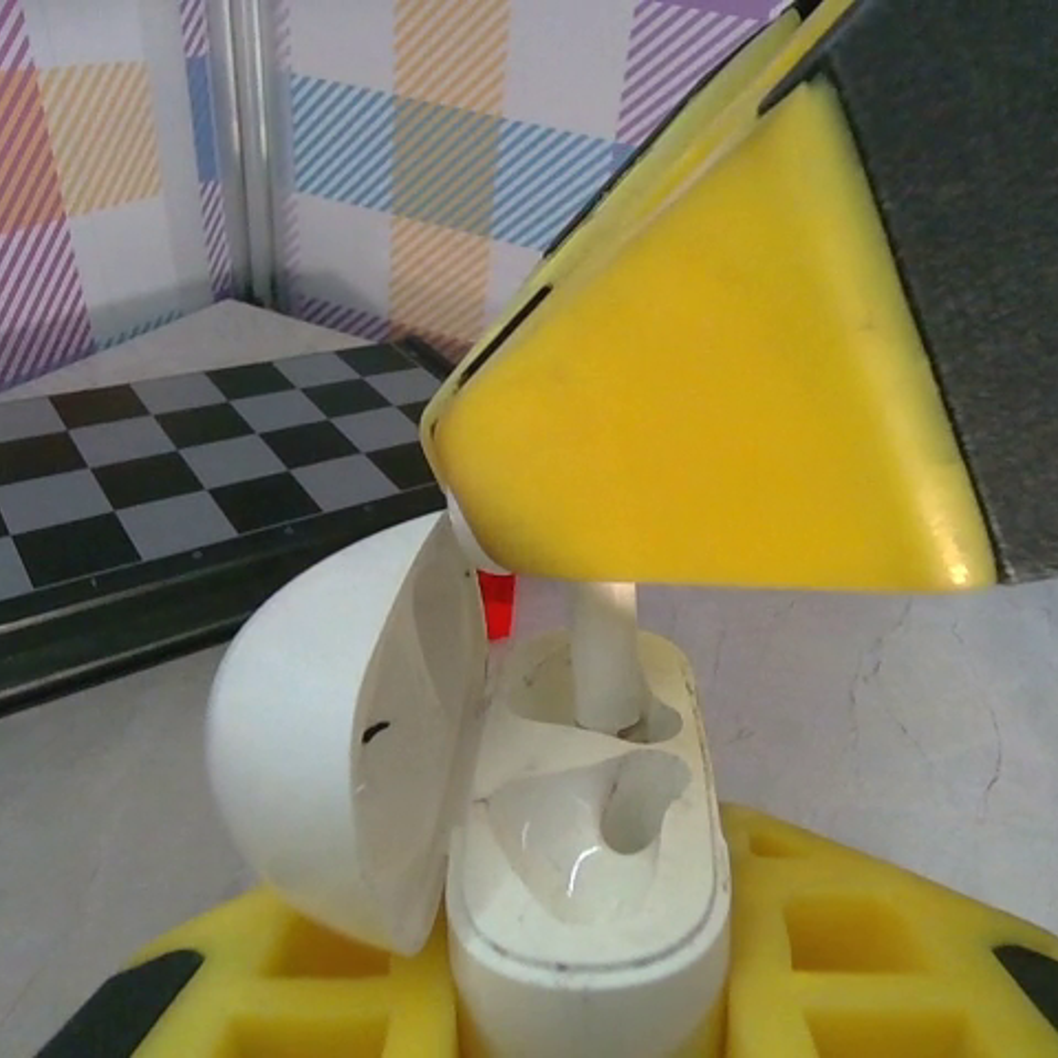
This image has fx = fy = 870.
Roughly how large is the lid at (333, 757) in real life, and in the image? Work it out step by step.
Physical size ≈ 2.9 cm
Endpoints: (300, 910), (383, 531)
Size in the image = √((383 − 300)² + (910 − 531)²) = 388 px
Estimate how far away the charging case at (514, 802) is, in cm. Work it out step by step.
Physical size ≈ 4.0 cm
Endpoints: (267, 601), (724, 972)
Size in the image = √((724 − 267)² + (972 − 601)²) = 589 px
Depth = focal length × physical size / size in the image = 870 × 4.0 / 589 = 5.9 cm
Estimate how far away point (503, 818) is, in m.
0.07
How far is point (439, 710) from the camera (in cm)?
7.3
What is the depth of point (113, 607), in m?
0.34
